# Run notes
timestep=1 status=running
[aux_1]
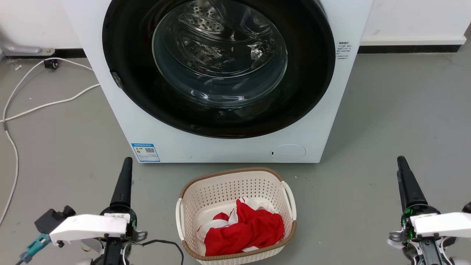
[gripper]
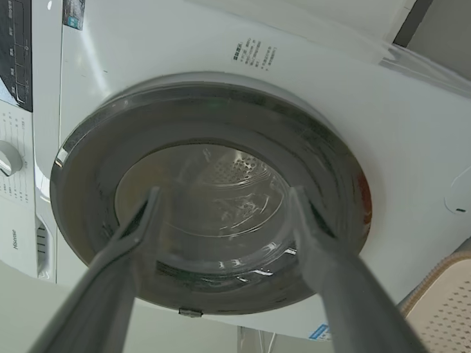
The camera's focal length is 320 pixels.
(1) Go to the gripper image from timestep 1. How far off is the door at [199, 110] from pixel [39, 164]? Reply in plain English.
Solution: Pixel [39, 164] and the door at [199, 110] sit about 11.8 inches from each other.
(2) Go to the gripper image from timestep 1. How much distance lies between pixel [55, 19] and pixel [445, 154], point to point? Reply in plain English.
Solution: The vector from pixel [55, 19] to pixel [445, 154] has a length of 21.9 inches.
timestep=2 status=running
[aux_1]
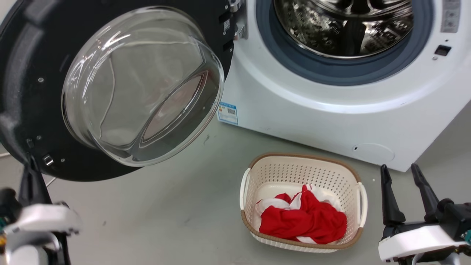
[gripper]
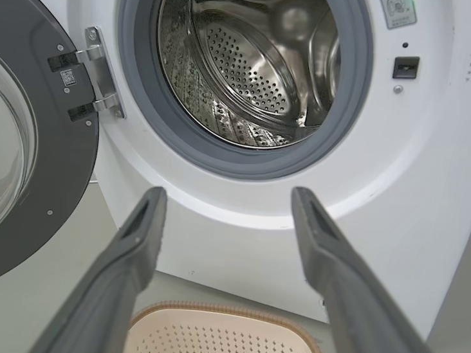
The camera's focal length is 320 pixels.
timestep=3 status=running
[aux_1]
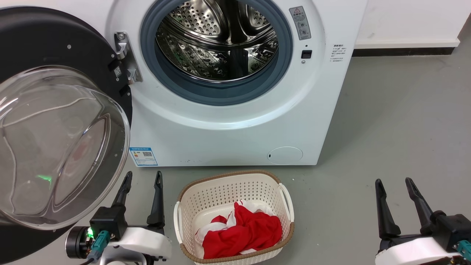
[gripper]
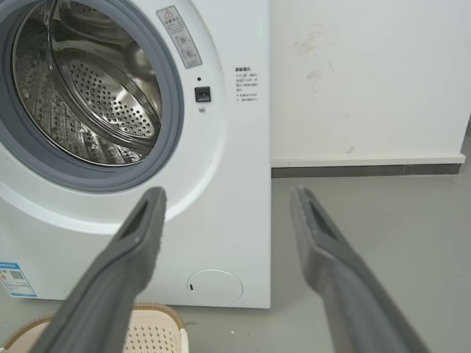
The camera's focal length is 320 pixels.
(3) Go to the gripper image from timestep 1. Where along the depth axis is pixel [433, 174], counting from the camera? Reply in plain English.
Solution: The z-distance from the camera to pixel [433, 174] is 19.6 inches.
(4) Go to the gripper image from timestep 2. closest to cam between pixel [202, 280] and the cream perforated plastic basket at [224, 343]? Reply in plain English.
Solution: Measured from the camera, the closer of pixel [202, 280] and the cream perforated plastic basket at [224, 343] is the cream perforated plastic basket at [224, 343].
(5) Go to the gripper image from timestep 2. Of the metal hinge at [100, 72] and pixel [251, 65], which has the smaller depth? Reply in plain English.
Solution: Of the two, the metal hinge at [100, 72] and pixel [251, 65], the one nearest the camera is the metal hinge at [100, 72].
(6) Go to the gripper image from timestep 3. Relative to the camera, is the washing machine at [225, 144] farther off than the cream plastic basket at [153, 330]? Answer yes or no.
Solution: no
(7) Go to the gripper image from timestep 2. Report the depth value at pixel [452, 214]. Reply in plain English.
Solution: Pixel [452, 214] is at a depth of 15.1 inches.
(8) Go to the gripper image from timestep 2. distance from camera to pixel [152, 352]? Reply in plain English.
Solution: The depth of pixel [152, 352] is 20.9 inches.
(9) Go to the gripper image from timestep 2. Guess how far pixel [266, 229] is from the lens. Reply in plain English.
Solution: The estimated depth of pixel [266, 229] from the camera is 20.3 inches.
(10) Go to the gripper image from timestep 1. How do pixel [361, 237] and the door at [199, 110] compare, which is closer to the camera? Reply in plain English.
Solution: Between pixel [361, 237] and the door at [199, 110], the one closer to the camera is the door at [199, 110].
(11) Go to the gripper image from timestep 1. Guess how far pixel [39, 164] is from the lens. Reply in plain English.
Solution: Measured from the camera, pixel [39, 164] is 19.4 inches away.
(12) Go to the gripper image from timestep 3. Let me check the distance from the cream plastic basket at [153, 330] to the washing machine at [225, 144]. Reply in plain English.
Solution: From the cream plastic basket at [153, 330] to the washing machine at [225, 144] it is 14.4 inches.
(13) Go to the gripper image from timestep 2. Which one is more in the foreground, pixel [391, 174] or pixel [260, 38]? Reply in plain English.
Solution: In the depth comparison of pixel [391, 174] and pixel [260, 38], the closer one is pixel [391, 174].
